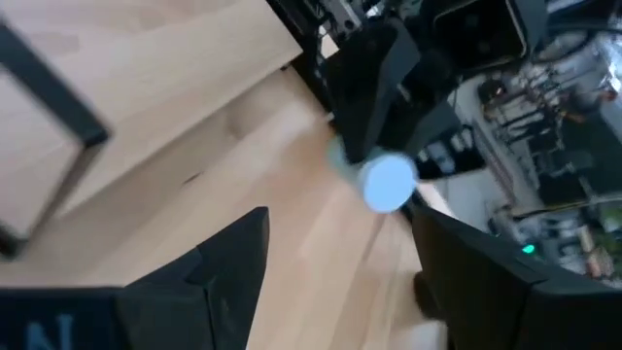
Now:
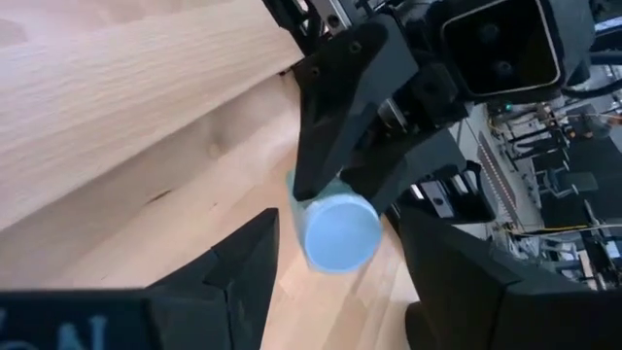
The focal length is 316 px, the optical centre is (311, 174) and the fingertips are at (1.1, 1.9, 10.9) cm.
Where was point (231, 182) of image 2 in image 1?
[249, 166]
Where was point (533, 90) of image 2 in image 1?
[508, 63]
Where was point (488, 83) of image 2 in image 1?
[472, 59]
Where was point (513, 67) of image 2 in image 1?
[490, 45]
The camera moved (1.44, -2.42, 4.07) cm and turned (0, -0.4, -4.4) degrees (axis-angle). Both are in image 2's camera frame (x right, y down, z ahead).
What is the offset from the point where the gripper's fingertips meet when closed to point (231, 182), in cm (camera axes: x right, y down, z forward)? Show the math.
Same point in image 1: (249, 166)
Lens distortion: small
With the camera's turn undone = (249, 166) rotated by (0, 0.4, 4.4) degrees = (252, 161)
Shift in x = 252 - 231 = 21 px
Pixels from centre = 252 - 311 = -59 px
Depth = (focal length * move right - pixels from centre * move ahead) / shift = (316 * 1.44 - (-59) * 4.07) / 21 = (455.04 - (-240.13)) / 21 = 695.17 / 21 = 33.1 cm
Right of the camera = (x - centre x) * depth / focal length = (231 - 311) * 33.1 / 316 = -8.4 cm
Down from the camera = (y - centre y) * depth / focal length = (182 - 174) * 33.1 / 316 = 0.8 cm
From the fingertips = (right, down, depth) - fingertips = (-8.4, 0.8, 33.1) - (1.1, 1.9, 10.9) = (-9.5, -1.1, 22.2) cm
Would the fingertips close on that exact spot? no
